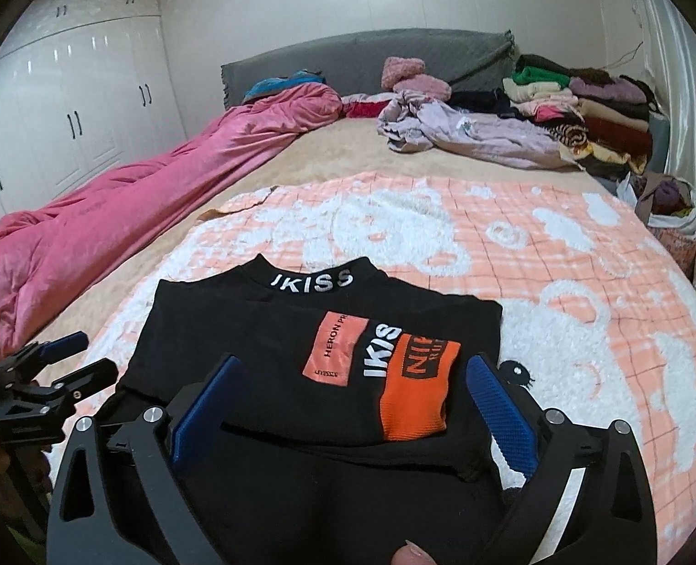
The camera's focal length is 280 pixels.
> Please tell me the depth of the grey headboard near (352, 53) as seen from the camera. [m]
1.444 meters
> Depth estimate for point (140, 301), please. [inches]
14.2 inches
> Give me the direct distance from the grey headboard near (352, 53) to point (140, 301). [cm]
194.9 centimeters
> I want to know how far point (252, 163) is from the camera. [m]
0.840 meters
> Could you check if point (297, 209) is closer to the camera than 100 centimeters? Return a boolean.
true
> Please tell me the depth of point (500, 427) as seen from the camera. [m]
0.076 meters
